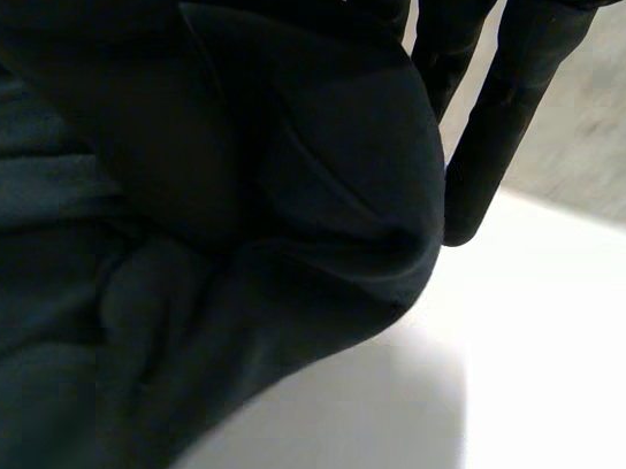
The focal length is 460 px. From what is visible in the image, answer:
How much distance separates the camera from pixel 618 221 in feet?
1.870

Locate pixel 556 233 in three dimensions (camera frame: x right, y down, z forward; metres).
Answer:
(0.240, -0.001, 0.445)

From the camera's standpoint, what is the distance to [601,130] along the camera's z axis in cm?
54.7

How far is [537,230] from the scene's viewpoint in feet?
1.444

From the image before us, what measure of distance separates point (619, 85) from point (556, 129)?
0.079 metres

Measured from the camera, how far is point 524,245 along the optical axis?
1.226ft

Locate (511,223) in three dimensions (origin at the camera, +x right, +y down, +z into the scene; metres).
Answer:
(0.191, -0.011, 0.436)

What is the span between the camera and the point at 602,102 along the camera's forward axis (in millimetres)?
538

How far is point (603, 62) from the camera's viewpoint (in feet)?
1.724

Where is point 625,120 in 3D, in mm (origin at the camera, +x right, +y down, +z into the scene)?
(372, -137, 535)

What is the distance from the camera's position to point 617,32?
51.3cm

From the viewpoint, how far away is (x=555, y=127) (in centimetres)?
56.2

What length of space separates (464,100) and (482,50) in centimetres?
6.4

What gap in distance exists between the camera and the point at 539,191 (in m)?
0.592
